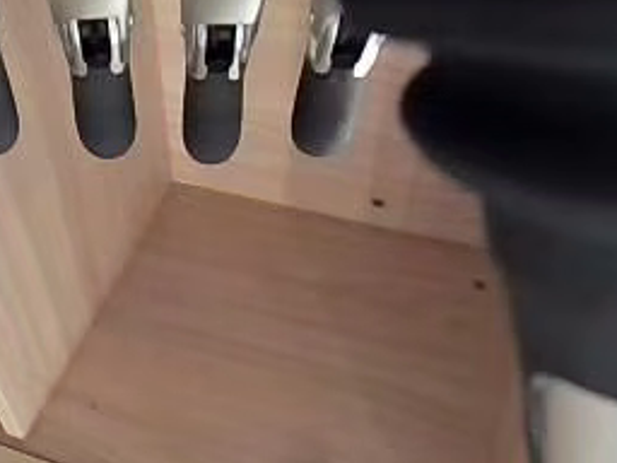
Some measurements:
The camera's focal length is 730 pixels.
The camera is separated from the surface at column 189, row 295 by six hundred ninety millimetres.
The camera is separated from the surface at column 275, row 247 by seven hundred thirty-seven millimetres.
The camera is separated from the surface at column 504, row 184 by ninety-six millimetres.
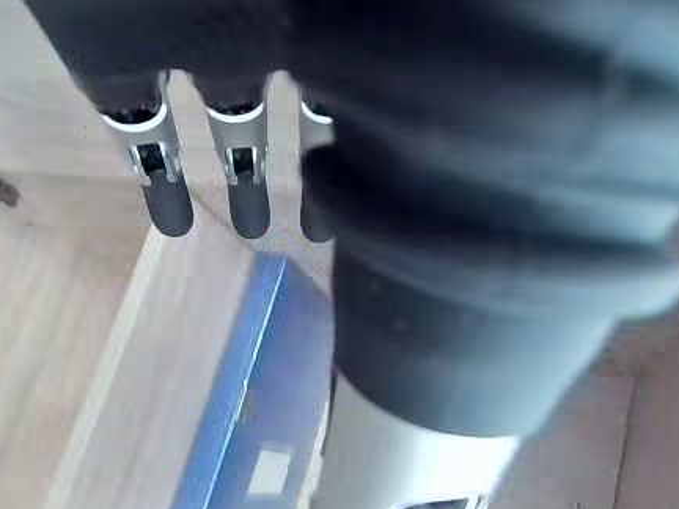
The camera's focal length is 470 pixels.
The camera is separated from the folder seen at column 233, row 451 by four hundred nine millimetres.
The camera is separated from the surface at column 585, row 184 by forty-four millimetres.
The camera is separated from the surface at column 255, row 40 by fifty-eight millimetres.
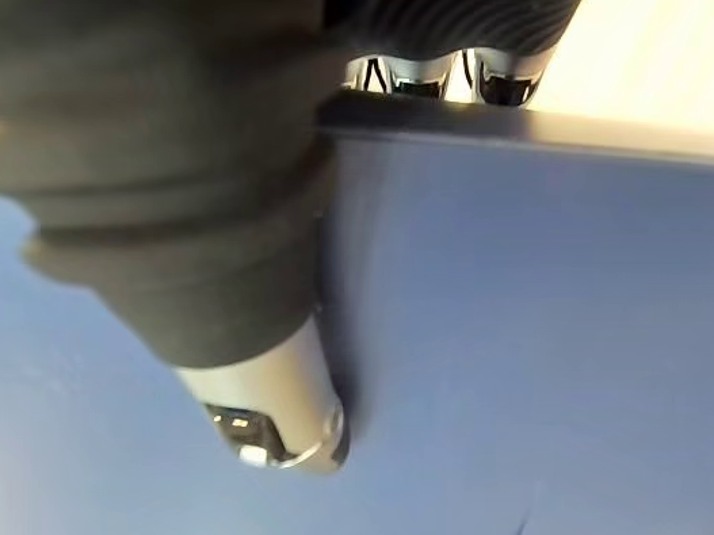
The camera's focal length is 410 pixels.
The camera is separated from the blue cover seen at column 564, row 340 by eighty-five millimetres.
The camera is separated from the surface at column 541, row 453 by one hundred millimetres.
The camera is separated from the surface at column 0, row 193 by forty-seven millimetres.
